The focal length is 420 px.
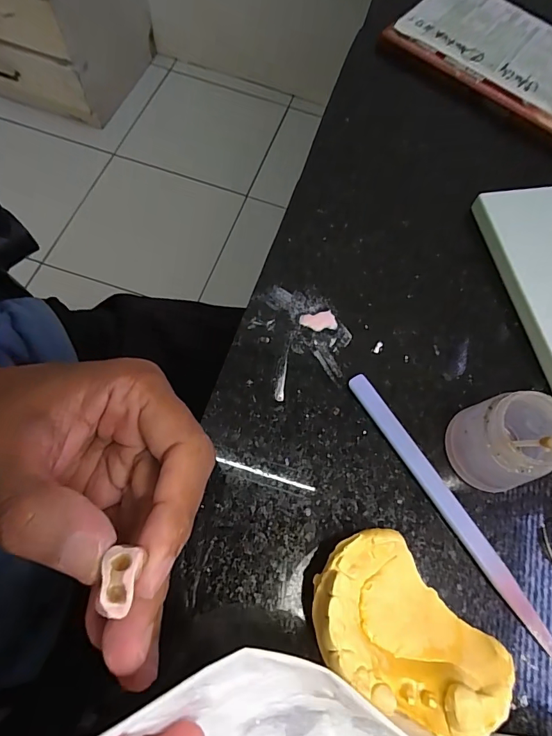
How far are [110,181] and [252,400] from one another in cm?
135.0

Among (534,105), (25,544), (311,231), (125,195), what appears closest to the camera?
(25,544)

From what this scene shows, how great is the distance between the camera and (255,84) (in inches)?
57.98

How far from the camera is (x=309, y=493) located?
0.181 m

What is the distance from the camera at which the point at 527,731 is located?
149mm

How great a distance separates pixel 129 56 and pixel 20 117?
372mm

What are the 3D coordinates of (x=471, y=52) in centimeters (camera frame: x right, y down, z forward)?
(13.1, -20.9, 27.9)

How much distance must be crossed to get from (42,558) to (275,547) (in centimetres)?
8.7

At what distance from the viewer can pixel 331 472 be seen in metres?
0.185

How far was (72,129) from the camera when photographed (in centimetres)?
132.9

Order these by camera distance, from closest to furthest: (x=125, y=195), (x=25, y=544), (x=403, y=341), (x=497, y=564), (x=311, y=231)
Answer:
1. (x=25, y=544)
2. (x=497, y=564)
3. (x=403, y=341)
4. (x=311, y=231)
5. (x=125, y=195)

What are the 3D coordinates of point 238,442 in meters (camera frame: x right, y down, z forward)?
(-0.016, 0.034, 0.188)

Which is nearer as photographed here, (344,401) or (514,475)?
(514,475)

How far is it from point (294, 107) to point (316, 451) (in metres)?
1.499

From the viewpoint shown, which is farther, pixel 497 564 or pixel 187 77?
pixel 187 77

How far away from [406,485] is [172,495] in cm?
10.6

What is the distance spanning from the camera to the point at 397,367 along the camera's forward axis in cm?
20.6

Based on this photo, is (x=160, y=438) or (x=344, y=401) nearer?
(x=160, y=438)

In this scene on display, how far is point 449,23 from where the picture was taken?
29.0cm

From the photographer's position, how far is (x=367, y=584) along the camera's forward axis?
15.1cm

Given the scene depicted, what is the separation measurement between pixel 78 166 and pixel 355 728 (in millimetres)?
1509

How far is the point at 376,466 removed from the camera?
0.186m

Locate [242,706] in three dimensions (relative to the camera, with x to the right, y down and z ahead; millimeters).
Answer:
(-10, 102, 125)
